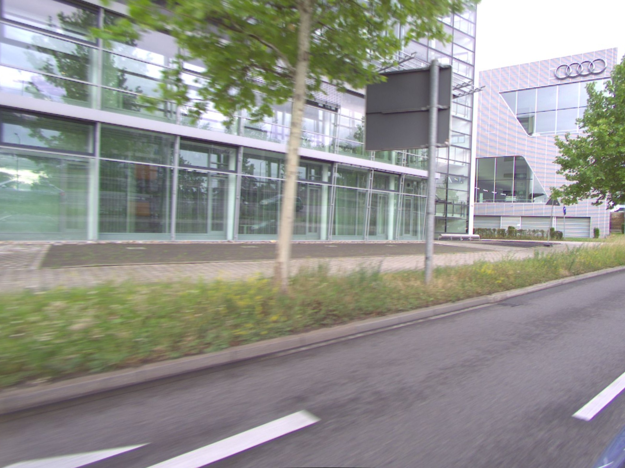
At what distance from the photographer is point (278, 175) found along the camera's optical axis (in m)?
18.9

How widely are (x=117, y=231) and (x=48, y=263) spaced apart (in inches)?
228

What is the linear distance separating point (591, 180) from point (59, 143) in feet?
82.5

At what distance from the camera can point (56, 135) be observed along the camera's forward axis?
42.9 ft

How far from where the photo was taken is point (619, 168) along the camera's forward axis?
2022 centimetres

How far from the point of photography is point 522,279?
31.7 ft

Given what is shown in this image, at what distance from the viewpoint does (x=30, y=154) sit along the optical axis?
12.6 m

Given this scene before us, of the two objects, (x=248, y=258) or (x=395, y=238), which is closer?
(x=248, y=258)

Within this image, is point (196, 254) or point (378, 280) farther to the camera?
point (196, 254)

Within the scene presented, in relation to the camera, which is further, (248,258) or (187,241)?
(187,241)

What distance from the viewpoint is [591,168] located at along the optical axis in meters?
19.8

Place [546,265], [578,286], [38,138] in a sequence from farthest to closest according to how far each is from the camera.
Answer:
1. [38,138]
2. [546,265]
3. [578,286]

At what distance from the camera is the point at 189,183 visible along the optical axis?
161 feet

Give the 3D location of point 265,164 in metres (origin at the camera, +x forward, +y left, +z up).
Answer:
(19.82, 2.37, 3.43)

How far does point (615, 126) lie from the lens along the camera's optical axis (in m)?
19.3

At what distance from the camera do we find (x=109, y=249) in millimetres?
11520

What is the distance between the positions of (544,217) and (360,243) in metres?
44.5

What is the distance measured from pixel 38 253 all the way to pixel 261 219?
17.7 m

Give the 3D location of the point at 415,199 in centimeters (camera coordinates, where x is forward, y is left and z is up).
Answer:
(2581, -694, 225)

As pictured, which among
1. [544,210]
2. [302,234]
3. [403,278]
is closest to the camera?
[403,278]

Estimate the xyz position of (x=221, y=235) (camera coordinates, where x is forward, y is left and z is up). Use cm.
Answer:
(1716, 398, -5)

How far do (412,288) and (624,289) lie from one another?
247 inches

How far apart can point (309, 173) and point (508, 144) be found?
148 ft
